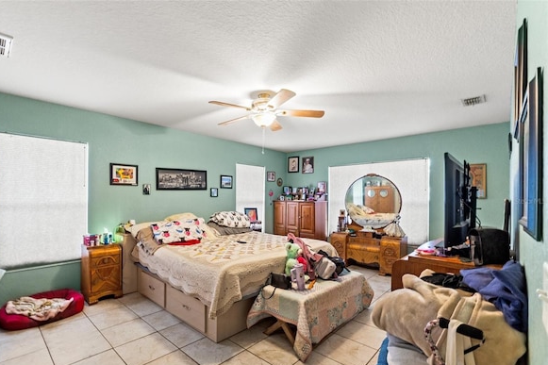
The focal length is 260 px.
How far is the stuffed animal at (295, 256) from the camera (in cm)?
285.9
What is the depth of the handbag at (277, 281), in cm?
257.2
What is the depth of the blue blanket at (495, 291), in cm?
88.1
